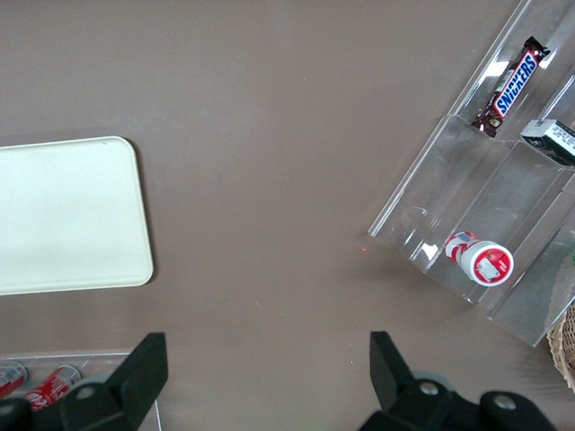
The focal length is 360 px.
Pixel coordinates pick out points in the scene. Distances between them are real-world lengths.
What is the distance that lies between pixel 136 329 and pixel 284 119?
462 millimetres

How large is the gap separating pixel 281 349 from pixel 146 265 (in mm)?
283

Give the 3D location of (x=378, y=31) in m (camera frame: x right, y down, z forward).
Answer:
(0.131, -0.277, 0.548)

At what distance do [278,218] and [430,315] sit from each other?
0.31 m

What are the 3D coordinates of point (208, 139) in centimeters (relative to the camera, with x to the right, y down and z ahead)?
(-13.9, -12.1, 58.9)

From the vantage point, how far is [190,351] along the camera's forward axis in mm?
656

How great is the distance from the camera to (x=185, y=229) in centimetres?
61.7

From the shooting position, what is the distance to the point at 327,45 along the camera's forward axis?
555mm

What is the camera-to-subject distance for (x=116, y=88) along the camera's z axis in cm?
58.6

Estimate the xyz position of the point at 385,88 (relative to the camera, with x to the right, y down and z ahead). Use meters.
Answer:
(0.146, -0.196, 0.561)

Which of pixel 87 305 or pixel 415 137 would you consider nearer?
pixel 415 137

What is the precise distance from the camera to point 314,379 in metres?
0.65

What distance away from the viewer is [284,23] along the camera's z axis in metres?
0.55

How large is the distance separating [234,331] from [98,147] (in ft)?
1.29

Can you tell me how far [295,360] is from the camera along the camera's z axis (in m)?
0.65

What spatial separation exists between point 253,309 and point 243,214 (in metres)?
0.17

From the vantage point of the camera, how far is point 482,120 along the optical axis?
503mm

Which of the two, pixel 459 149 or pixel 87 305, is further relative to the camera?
pixel 87 305

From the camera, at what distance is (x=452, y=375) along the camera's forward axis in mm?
636

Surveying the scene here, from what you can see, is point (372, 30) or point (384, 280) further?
point (384, 280)

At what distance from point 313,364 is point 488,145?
47.2 centimetres
